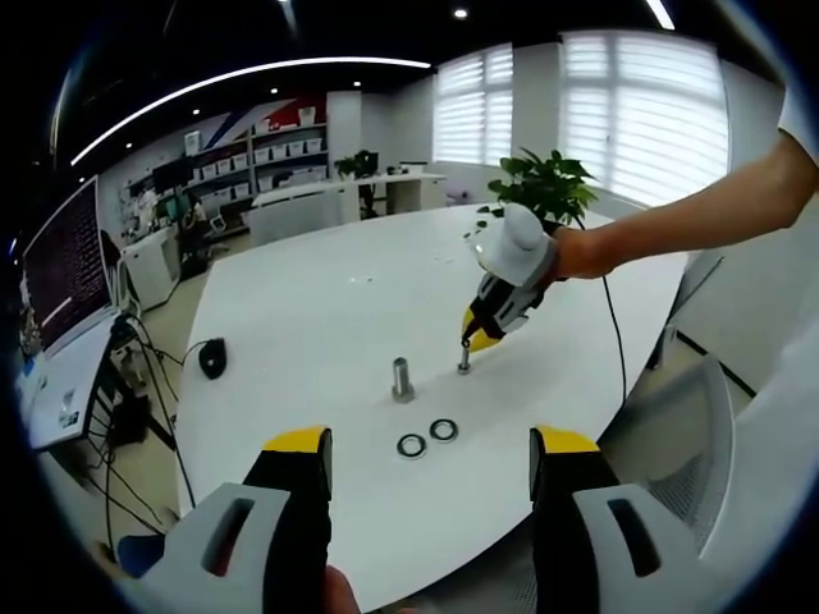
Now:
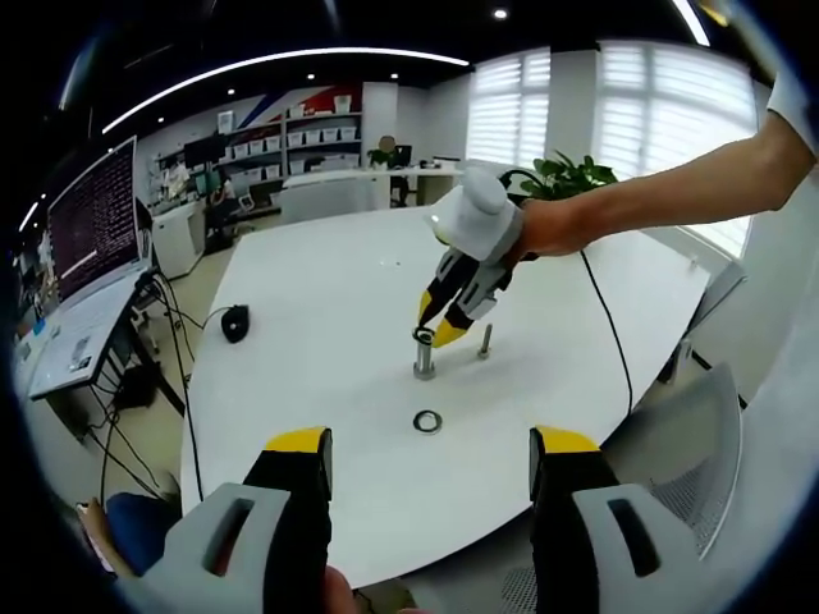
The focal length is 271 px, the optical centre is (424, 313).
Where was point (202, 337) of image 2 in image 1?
[183, 374]
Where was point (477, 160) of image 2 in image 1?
[445, 161]
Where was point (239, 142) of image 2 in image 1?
[207, 163]
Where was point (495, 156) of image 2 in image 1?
[462, 157]
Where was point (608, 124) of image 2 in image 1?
[574, 115]
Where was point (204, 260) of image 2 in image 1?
[180, 286]
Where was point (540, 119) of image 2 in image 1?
[505, 116]
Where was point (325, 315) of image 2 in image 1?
[300, 342]
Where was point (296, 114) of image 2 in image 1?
[261, 130]
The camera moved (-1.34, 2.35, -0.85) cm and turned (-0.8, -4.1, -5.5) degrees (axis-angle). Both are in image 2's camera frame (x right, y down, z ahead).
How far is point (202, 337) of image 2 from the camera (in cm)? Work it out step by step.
Match in image 1: (183, 374)
Lens distortion: too large to triangulate
Estimated depth ≈ 41.3 cm
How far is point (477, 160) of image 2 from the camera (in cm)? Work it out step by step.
Match in image 1: (445, 161)
Lens distortion: too large to triangulate
Estimated depth ≈ 358.4 cm
